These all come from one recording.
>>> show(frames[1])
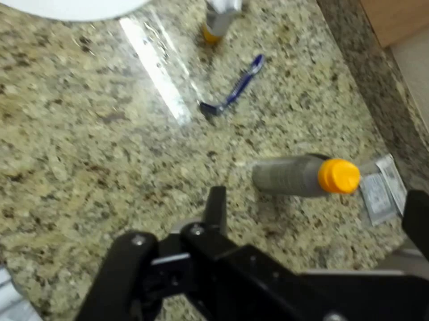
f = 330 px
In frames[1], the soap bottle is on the right.
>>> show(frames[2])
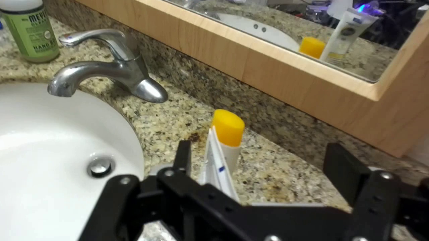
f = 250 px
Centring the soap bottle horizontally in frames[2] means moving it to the right.
